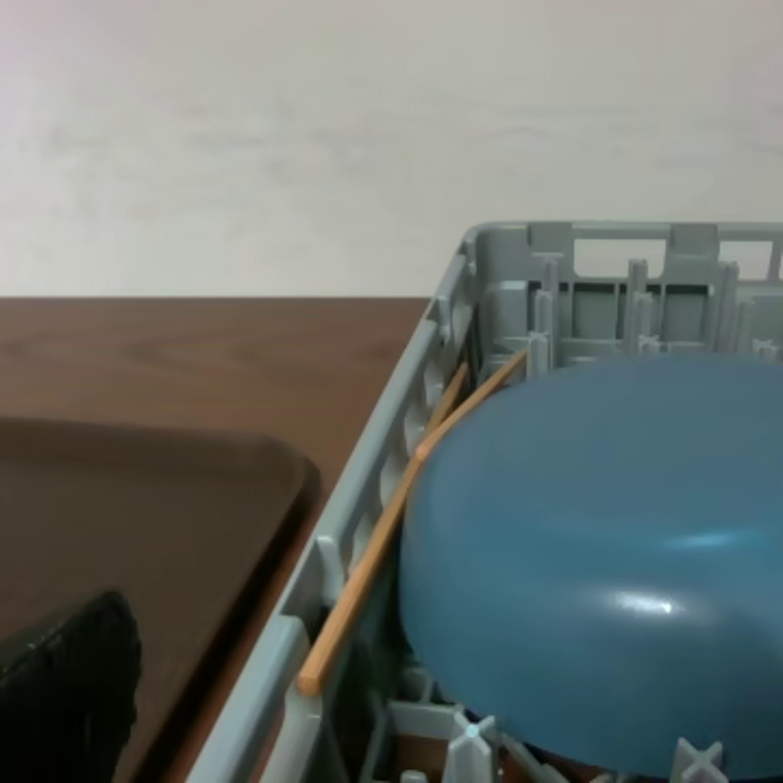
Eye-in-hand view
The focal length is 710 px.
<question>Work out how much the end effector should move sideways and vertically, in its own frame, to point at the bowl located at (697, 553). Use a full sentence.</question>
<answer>To center the bowl located at (697, 553) on the tool axis, the gripper moves 6.0cm to the right and 4.7cm down.</answer>
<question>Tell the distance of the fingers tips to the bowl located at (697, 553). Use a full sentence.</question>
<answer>The bowl located at (697, 553) sits 11.1cm from the gripper's fingertips.</answer>
